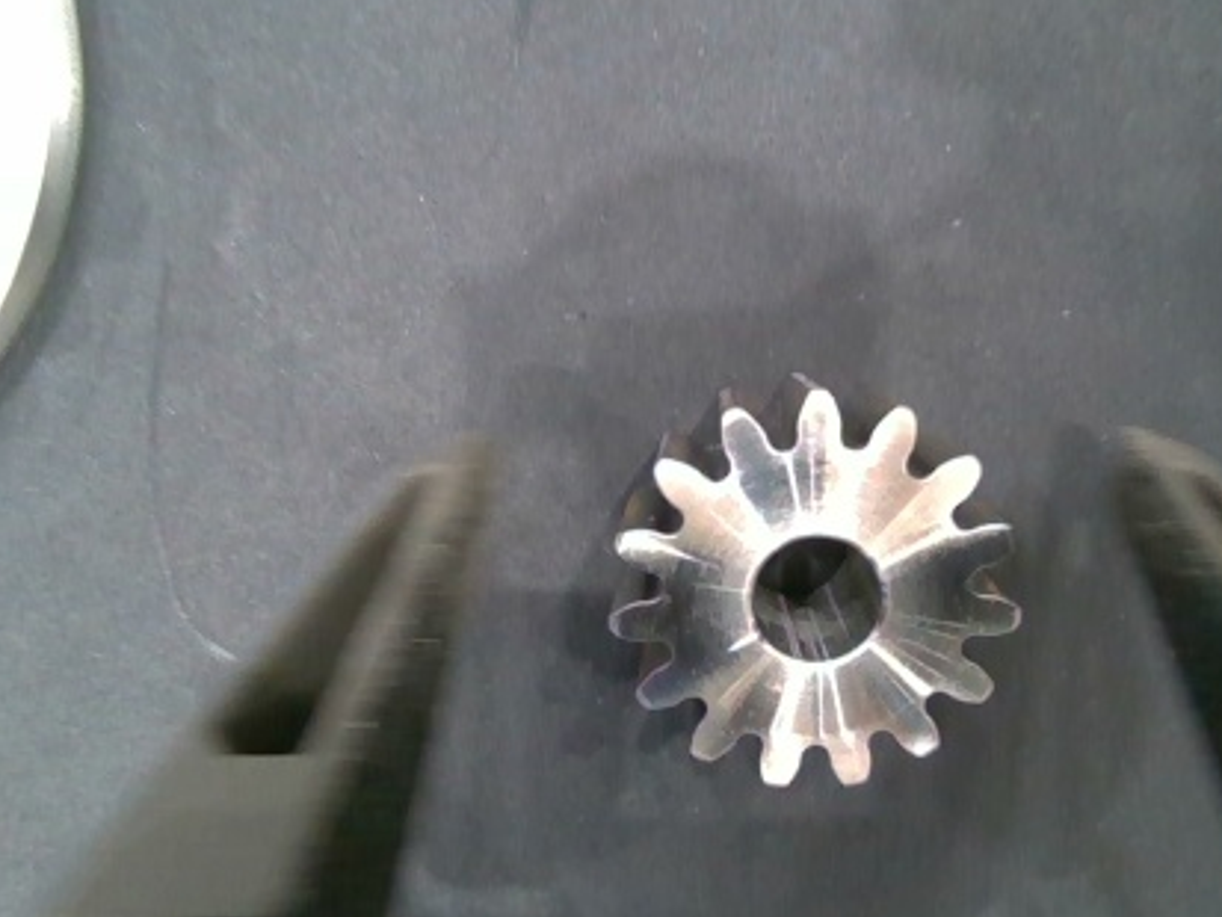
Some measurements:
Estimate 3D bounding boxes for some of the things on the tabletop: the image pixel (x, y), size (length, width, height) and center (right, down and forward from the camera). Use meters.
silver metal gear: [818, 590], [0.046, 0.045, 0.031], [0.025, 0.014, 0.125] m

